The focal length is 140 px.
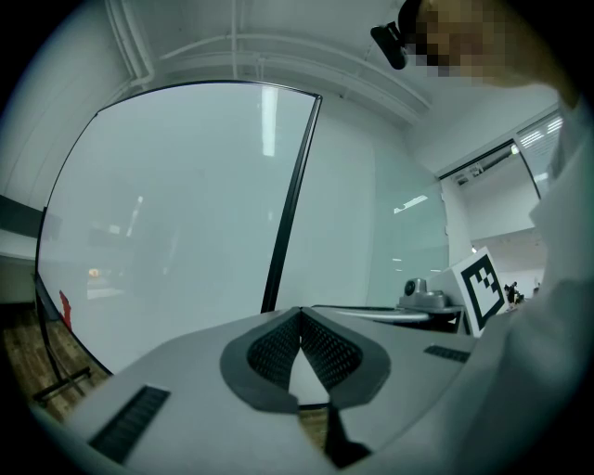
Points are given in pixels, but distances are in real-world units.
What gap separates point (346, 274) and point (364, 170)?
3.148 feet

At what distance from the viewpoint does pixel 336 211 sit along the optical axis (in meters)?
1.054

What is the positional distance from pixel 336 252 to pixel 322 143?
97.8 centimetres

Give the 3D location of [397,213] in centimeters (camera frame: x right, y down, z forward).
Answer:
(72.2, -16.7, 88.5)

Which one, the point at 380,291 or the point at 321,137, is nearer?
the point at 380,291

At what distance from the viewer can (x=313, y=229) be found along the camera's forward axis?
39.23 inches

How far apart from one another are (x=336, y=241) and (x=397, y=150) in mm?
1482

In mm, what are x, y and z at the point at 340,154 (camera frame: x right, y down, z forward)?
(384, -754, 1144)

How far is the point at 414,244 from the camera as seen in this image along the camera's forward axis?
890 mm

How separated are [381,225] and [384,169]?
463mm

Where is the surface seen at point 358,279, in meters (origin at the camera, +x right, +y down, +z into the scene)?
(0.472, 0.335, 1.016)

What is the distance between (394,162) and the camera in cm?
95.7

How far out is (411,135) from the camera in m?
1.394

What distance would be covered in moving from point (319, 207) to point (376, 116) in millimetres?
1735

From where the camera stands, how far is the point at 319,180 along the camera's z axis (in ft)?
3.485

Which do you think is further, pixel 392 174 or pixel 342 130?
pixel 342 130

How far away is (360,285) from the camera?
1.013m

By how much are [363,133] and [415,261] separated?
1.412m

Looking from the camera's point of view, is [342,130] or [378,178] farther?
[342,130]

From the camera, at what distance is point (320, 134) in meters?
1.139

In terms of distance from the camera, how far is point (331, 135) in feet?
3.815
